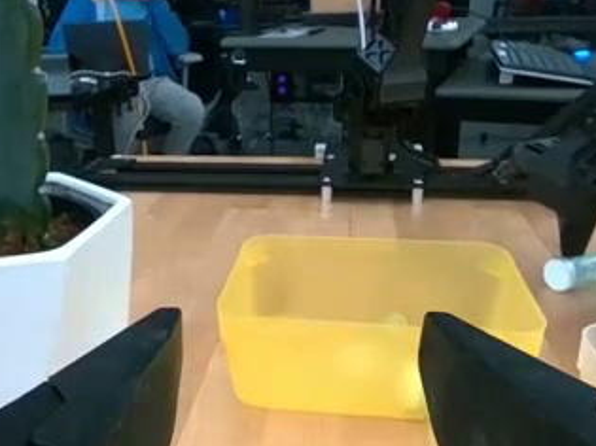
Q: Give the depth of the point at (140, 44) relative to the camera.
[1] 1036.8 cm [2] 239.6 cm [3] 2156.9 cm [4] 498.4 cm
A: [2]
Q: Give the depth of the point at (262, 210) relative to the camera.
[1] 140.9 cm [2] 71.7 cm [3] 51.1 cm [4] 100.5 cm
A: [2]
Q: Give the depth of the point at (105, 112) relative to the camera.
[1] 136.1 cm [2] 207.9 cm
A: [2]
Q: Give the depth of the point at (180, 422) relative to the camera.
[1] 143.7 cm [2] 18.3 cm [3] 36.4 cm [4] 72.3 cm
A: [3]
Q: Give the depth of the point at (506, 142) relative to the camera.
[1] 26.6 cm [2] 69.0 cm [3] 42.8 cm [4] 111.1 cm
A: [4]
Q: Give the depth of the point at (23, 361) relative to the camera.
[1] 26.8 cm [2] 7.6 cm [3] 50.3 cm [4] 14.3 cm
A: [1]
